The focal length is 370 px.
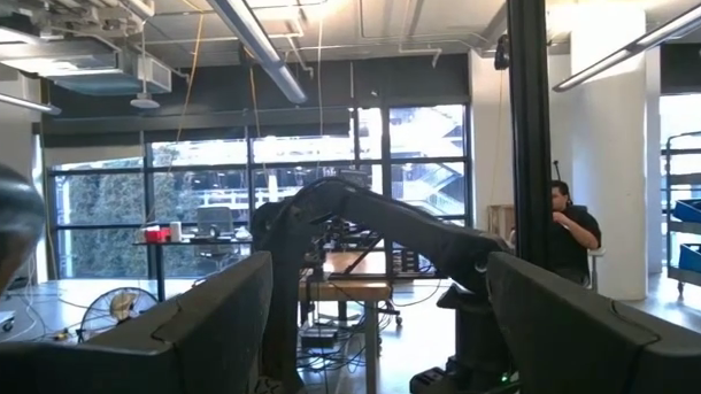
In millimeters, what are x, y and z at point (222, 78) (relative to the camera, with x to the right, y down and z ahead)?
(-1549, -1429, 4514)

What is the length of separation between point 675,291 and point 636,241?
0.83m

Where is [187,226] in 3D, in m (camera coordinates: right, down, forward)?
(-1.893, 0.349, 4.324)

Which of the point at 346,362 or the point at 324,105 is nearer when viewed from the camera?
the point at 346,362

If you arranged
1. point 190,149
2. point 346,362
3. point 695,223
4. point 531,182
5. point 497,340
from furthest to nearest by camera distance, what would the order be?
1. point 190,149
2. point 695,223
3. point 346,362
4. point 531,182
5. point 497,340

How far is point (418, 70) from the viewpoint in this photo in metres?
4.41

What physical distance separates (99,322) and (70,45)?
280.0 cm

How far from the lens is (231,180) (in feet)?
14.73

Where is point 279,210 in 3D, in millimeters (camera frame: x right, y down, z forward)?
(-87, 17, 460)

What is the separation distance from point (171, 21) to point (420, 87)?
2.73 meters

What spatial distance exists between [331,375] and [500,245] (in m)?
2.21

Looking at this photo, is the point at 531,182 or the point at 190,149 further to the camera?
the point at 190,149

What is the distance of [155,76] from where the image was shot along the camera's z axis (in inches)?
172.33

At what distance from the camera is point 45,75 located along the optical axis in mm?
4058

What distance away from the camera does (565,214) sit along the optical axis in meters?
2.73

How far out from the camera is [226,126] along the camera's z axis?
14.777 ft

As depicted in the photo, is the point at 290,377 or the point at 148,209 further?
the point at 148,209

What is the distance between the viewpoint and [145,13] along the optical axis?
3.34m

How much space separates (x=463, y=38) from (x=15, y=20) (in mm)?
4258

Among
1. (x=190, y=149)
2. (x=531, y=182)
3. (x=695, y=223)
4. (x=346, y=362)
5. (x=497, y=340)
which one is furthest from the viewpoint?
(x=190, y=149)

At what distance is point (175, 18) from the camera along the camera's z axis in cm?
369.4

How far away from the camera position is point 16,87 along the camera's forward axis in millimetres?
4329

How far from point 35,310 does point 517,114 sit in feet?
16.28
